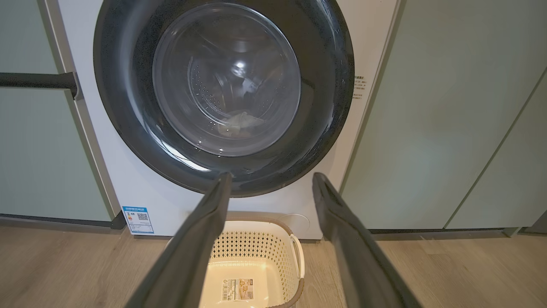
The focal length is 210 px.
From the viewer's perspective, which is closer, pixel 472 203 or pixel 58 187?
pixel 58 187

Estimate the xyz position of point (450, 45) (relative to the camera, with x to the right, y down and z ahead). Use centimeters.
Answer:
(35.1, -20.4, 40.0)

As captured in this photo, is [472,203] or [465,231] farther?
[465,231]

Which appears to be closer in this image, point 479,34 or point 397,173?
point 479,34

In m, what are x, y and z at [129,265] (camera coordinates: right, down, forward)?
(-0.416, 0.338, 0.587)

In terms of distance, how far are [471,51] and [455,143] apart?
8.96 inches

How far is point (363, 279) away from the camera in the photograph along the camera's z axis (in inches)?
2.21

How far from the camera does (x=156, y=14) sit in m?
0.345

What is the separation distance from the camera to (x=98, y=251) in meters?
0.616

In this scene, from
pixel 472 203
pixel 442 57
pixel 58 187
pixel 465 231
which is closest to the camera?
pixel 442 57

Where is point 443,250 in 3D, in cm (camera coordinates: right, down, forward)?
(61.3, 36.9, 73.1)

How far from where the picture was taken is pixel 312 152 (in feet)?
1.505

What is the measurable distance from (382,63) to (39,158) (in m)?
0.819

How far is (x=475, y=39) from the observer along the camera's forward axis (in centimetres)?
39.5

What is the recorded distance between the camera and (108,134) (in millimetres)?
463

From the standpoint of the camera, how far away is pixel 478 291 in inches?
23.38

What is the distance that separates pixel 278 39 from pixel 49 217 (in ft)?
2.702

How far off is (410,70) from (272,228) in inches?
19.55

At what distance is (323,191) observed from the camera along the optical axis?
8.3 cm

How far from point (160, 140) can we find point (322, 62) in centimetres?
37.0

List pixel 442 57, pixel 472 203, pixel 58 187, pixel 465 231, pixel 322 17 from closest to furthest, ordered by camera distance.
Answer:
pixel 322 17 < pixel 442 57 < pixel 58 187 < pixel 472 203 < pixel 465 231

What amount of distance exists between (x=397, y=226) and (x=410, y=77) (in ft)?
1.583

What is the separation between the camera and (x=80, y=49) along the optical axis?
37.1 centimetres
